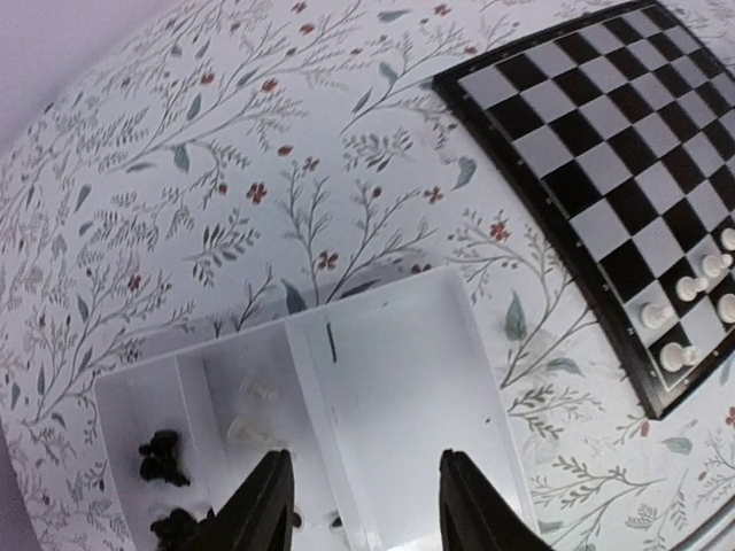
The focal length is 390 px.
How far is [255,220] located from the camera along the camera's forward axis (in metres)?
0.28

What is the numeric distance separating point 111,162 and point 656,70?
0.50 metres

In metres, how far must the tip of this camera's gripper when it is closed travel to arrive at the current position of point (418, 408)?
0.14

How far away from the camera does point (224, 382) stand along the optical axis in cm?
24.8

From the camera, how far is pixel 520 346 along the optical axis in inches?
8.83

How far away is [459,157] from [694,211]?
0.580 ft

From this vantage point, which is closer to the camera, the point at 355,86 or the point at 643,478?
the point at 643,478

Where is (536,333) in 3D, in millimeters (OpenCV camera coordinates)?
(106, 39, 224)

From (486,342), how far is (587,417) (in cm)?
8.3

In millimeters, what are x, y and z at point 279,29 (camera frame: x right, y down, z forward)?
(-82, -234, 326)

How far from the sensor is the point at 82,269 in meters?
0.30

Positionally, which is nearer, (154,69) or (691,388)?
(691,388)

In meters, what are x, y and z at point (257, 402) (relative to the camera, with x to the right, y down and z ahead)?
(-0.070, 0.086, 0.241)

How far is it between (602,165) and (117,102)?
464 millimetres

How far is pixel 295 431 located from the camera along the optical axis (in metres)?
0.23

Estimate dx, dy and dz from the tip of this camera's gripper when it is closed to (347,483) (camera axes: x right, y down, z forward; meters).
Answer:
(-0.011, 0.079, 0.123)

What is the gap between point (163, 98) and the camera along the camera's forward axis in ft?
1.09

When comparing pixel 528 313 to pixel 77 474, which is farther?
pixel 77 474

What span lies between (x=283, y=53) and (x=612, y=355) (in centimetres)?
35.8

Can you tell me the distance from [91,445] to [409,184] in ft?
1.11

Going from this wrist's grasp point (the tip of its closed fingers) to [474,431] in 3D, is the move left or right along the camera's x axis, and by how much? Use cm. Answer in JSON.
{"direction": "right", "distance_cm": 6.6}

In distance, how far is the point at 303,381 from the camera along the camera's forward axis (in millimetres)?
234

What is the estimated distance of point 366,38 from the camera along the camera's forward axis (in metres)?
0.30

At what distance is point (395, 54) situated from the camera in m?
0.29

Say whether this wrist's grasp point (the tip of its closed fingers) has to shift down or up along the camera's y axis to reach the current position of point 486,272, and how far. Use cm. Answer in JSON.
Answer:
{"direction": "up", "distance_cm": 5.0}

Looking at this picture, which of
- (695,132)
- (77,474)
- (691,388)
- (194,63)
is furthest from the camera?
(194,63)

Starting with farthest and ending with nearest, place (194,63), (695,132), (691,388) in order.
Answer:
(194,63) > (695,132) > (691,388)
